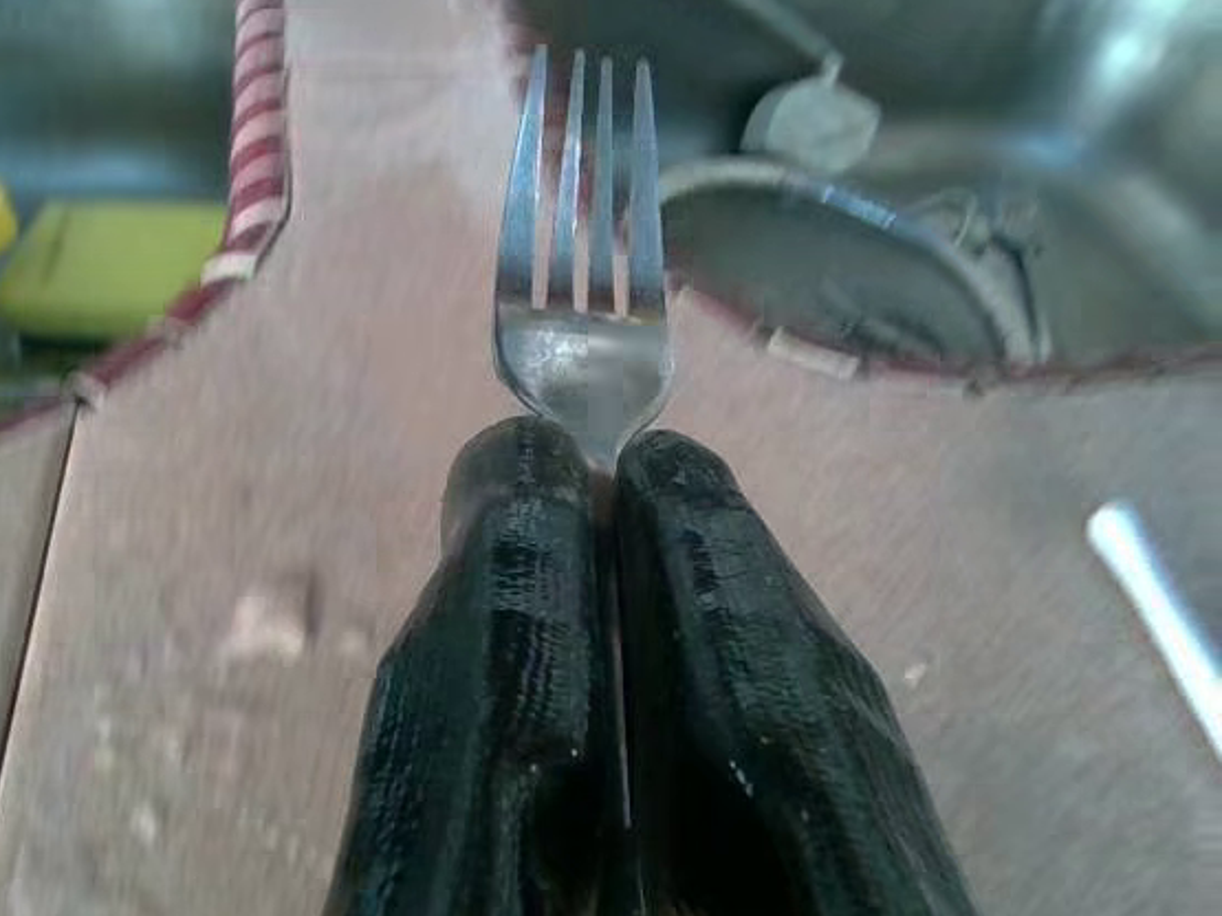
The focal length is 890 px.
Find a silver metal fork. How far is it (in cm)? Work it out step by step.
Pixel: (584, 357)
Edge pixels: (499, 268), (661, 256)
Span in the image = sqrt((661 - 499)^2 + (268 - 256)^2) = 162 px
Real span ≈ 2.3 cm
Depth = focal length * real span / span in the image = 890 * 2.3 / 162 = 12.6 cm
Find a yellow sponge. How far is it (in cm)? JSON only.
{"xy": [93, 269], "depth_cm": 38.1}
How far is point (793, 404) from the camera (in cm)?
17.0
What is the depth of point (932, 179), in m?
0.52
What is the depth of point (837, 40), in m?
0.47
